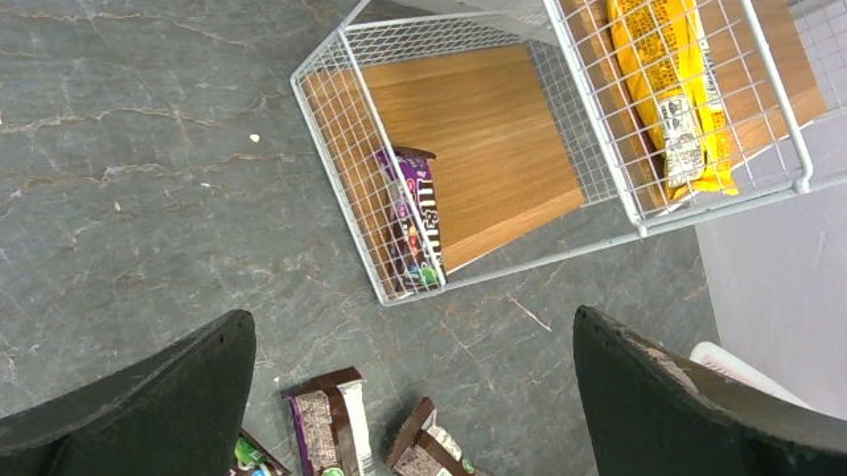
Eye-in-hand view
range to the yellow candy bag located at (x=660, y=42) from gripper tips - 20.5 centimetres
